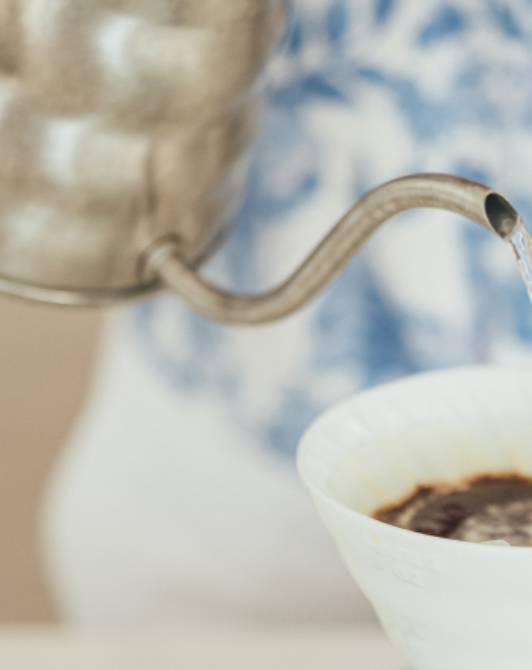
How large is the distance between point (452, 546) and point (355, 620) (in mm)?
542

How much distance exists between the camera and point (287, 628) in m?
0.89

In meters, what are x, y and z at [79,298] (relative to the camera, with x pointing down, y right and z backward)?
(-0.02, -0.08, -0.58)

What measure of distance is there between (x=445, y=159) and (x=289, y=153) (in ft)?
0.30

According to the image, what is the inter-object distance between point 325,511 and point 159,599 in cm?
54

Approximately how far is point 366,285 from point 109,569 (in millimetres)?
266

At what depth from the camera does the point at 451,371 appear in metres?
0.46

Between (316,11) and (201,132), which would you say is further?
(316,11)

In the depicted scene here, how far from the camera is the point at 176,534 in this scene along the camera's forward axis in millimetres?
886

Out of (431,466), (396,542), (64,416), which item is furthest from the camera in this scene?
(64,416)

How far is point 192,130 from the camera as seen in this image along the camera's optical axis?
546mm

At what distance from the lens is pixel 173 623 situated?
2.99 ft

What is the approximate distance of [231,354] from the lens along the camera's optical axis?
0.85m

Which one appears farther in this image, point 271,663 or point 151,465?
point 151,465

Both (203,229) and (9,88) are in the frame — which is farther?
(203,229)

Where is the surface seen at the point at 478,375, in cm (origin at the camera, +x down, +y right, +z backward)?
(1, 7, -46)

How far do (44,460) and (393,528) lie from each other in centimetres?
164

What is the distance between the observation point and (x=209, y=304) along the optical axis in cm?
56

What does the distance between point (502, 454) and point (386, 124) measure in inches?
14.0

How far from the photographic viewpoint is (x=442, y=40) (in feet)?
2.50

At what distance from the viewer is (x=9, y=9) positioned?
493 mm

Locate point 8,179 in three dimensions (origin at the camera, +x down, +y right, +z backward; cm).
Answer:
(-6, -10, -53)

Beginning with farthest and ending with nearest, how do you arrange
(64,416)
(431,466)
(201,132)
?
(64,416)
(201,132)
(431,466)
